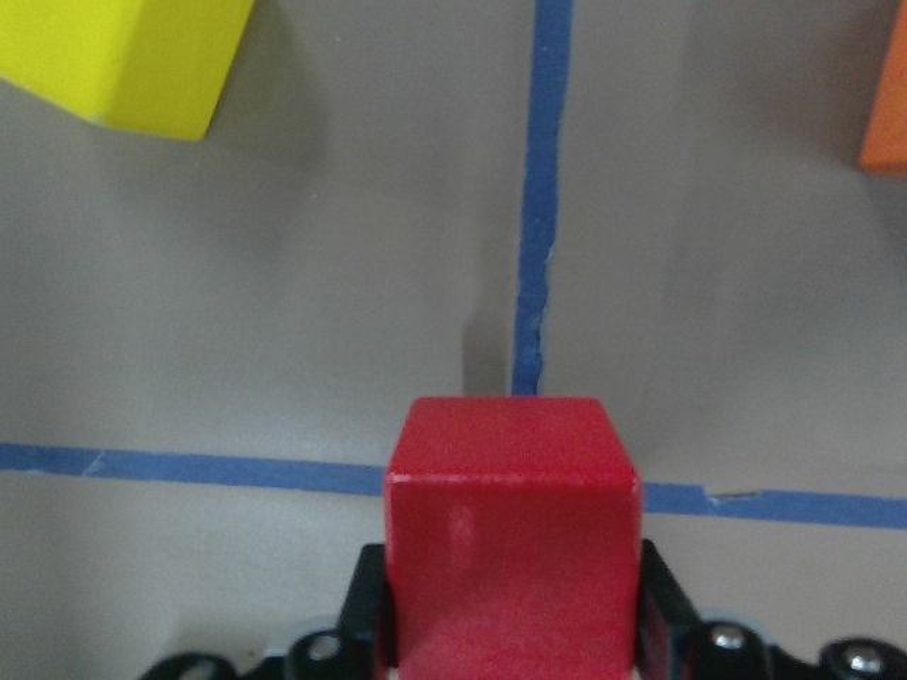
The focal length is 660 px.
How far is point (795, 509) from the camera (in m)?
0.198
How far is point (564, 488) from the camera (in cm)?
12.8
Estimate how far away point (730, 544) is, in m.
0.202
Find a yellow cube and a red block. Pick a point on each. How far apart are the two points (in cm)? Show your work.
Yellow cube: pixel (131, 64), depth ~ 14.2 cm
Red block: pixel (515, 495), depth ~ 12.8 cm
Difference across the image ~ 12.2 cm
Depth difference = 14.2 - 12.8 = 1.4 cm
Distance = sqrt(difference across the image**2 + depth difference**2) = sqrt(12.2**2 + 1.4**2) = 12.3 cm
